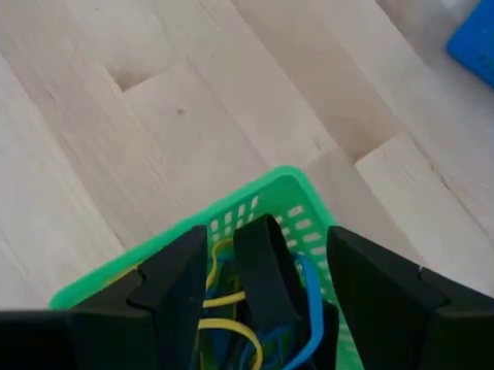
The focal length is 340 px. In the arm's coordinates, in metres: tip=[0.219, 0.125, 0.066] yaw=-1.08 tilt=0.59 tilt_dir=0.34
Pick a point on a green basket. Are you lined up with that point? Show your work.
Green basket: at (281, 195)
Going straight down, the gripper lands at: (253, 246)
Offset right in the picture: about 0.012 m
Offset up in the picture: about 0.023 m
Picture right, in the arm's axes = (cos(yaw), sin(yaw)) = (cos(-1.08), sin(-1.08)) = (0.471, -0.882)
Picture up, in the arm's axes = (-sin(yaw), cos(yaw)) = (0.882, 0.471)
Move = offset right * picture right + offset up * picture up = 0.012 * (0.471, -0.882) + 0.023 * (0.882, 0.471) = (0.026, 0.000) m
Target = tip + move = (0.219, 0.125) + (0.026, 0.000) = (0.245, 0.125) m
Length of the move = sqrt(0.026^2 + 0.000^2) = 0.026 m
Lined up (within 0.02 m)? 0.026 >= 0.02, so no
